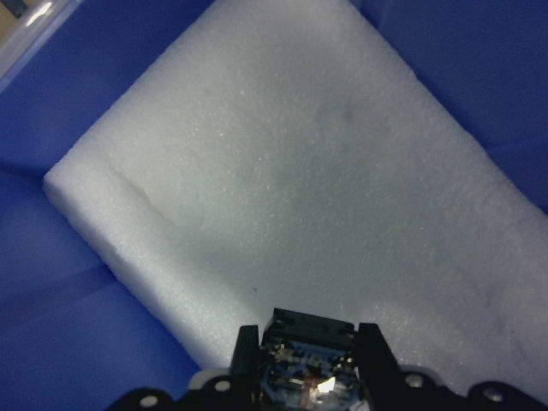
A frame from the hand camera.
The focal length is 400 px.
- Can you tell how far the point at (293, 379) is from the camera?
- Approx. 11.8 cm.
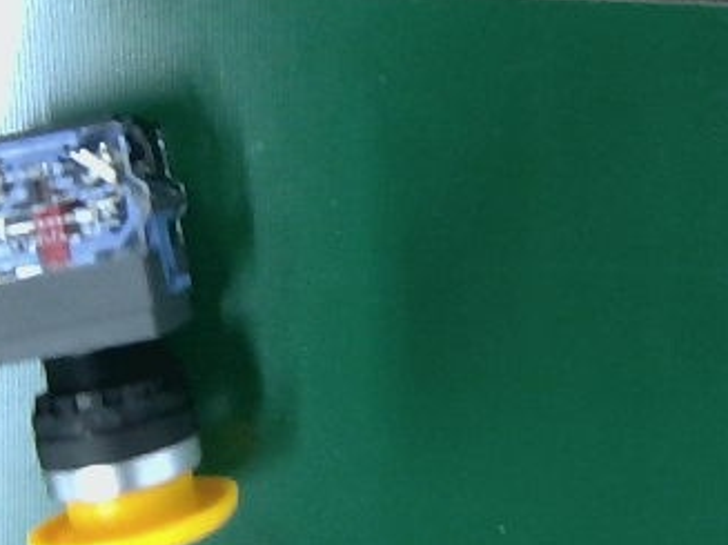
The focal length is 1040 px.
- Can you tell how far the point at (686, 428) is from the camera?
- Approx. 21.3 cm.
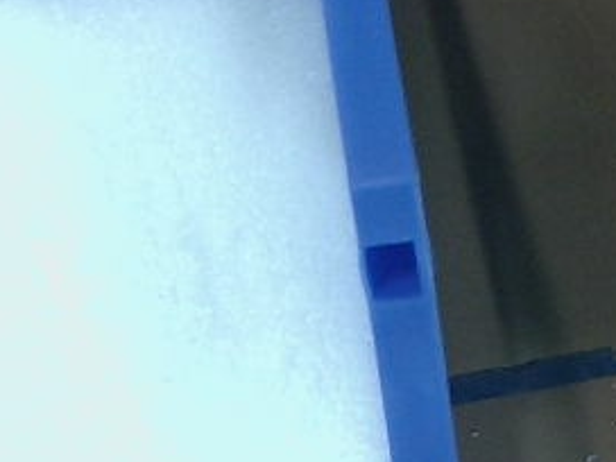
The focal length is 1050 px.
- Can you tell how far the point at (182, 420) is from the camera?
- Approx. 30.5 cm.
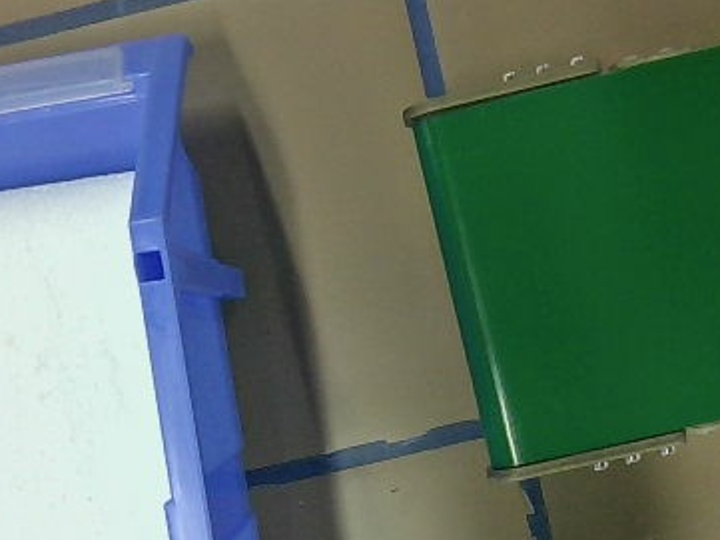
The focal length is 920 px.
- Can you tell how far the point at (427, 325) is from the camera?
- Approx. 44.4 cm.
